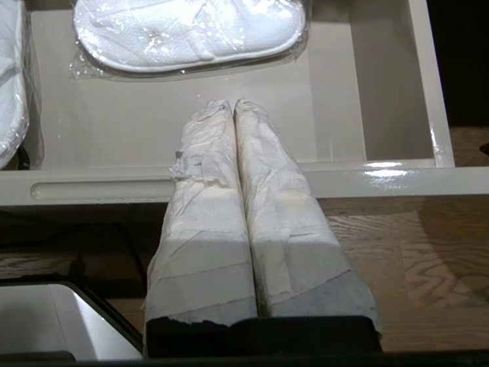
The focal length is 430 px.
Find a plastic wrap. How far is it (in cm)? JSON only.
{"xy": [169, 23], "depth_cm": 50.8}
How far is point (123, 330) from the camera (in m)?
0.596
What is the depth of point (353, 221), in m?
0.864
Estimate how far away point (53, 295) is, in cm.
60.0
